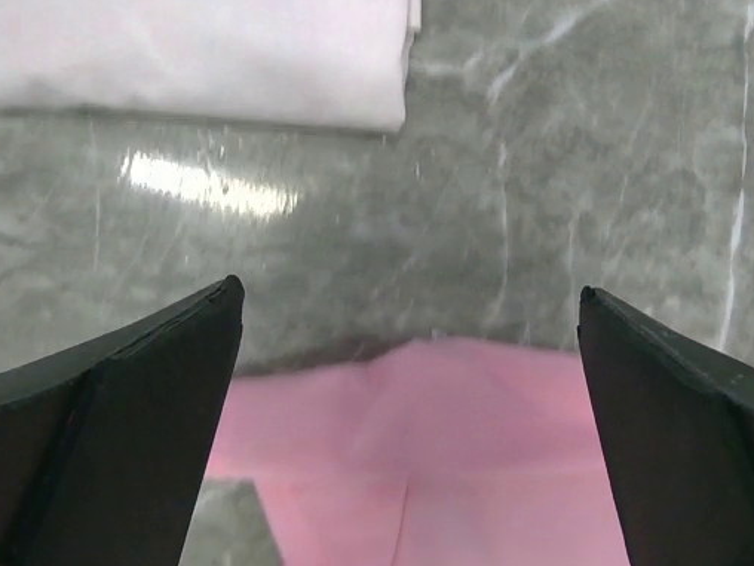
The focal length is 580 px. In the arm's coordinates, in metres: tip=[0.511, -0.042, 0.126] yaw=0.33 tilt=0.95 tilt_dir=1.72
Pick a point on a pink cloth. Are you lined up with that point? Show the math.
Pink cloth: at (443, 461)
Spot straight below the gripper: (361, 280)
Offset right in the image ≈ 0.039 m
Offset up in the image ≈ -0.082 m
Image right, in the arm's axes = (cos(yaw), sin(yaw)) = (cos(0.33), sin(0.33)) = (0.946, 0.324)
Image up, in the arm's axes = (-sin(yaw), cos(yaw)) = (-0.324, 0.946)
Move = offset right × image right + offset up × image up = 0.039 × (0.946, 0.324) + (-0.082) × (-0.324, 0.946) = (0.063, -0.065) m
Goal = tip + move = (0.511, -0.042) + (0.063, -0.065) = (0.574, -0.107) m
Length of the move = √(0.063² + (-0.065)²) = 0.091 m
Lined up (within 0.02 m)? 0.091 ≥ 0.02, so no
